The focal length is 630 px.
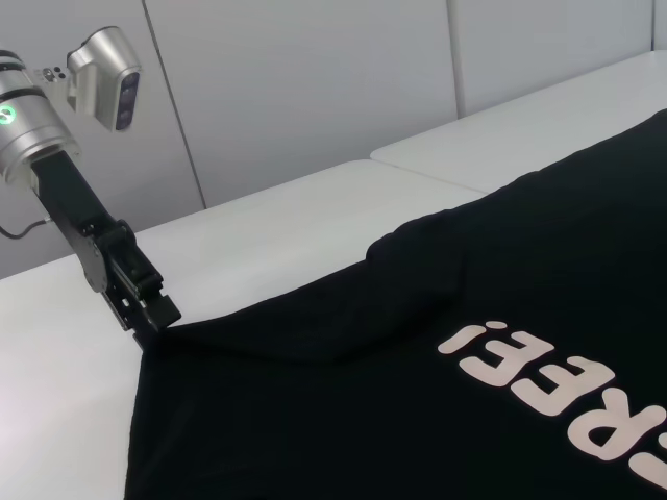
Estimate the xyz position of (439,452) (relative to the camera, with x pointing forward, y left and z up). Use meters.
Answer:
(0.339, -0.053, -0.107)

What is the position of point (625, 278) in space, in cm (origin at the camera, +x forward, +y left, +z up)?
(45.9, -20.6, -1.9)

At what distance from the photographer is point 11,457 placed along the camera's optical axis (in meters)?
0.414

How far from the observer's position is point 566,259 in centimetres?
50.0

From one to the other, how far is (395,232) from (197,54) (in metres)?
0.404

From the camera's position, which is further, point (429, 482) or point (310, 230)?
point (310, 230)

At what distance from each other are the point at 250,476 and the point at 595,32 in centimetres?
94.7

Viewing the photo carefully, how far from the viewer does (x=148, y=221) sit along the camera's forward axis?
87.9cm

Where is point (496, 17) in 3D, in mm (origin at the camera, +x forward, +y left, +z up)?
(945, -232, 349)

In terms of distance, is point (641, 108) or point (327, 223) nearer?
point (327, 223)

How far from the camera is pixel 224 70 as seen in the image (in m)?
0.840

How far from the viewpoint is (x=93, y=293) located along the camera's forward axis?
0.630m

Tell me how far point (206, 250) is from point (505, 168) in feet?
1.140

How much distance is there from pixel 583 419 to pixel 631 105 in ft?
2.066

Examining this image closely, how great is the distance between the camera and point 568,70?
1031mm

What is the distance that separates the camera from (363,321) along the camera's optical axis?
47.2cm

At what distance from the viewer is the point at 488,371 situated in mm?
393

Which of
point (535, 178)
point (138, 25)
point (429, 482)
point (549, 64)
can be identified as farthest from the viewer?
point (549, 64)

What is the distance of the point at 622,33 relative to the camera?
1048 millimetres

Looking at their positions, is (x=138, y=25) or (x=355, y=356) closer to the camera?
(x=355, y=356)

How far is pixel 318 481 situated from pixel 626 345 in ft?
0.672

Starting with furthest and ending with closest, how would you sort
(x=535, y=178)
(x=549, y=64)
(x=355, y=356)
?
(x=549, y=64) > (x=535, y=178) > (x=355, y=356)

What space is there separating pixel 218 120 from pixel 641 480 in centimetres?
70.3
